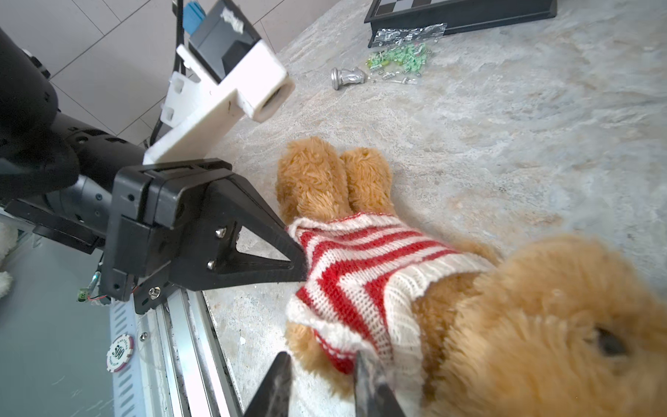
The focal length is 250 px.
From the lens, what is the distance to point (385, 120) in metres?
0.353

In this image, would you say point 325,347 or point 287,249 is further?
point 287,249

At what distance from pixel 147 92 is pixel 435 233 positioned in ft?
2.013

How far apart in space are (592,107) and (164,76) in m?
0.683

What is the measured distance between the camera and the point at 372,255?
152mm

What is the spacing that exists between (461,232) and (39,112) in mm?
304

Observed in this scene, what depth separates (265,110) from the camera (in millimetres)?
150

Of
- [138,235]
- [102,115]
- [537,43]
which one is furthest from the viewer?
[102,115]

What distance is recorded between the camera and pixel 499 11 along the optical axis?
0.367 metres

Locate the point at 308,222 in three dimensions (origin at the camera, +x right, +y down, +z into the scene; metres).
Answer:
(-0.018, 0.009, 0.168)

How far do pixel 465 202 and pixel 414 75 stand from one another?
0.687 feet

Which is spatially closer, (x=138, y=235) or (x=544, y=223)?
(x=138, y=235)

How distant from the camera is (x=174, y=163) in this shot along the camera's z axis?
0.136 meters

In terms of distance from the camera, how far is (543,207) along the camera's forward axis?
0.238 m

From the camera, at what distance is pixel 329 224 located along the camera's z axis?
17.3cm

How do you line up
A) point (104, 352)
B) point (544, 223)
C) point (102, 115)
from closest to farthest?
point (544, 223), point (104, 352), point (102, 115)

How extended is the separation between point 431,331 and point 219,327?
0.244m

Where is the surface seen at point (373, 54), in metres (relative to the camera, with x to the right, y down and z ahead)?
(0.063, -0.235, 0.428)

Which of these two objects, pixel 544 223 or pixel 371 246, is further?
pixel 544 223

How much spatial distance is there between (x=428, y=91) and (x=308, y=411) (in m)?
0.376

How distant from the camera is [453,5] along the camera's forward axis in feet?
1.234

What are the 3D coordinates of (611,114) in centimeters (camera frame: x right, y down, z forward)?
(26.6, -8.4, 26.6)

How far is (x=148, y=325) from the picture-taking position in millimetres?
295
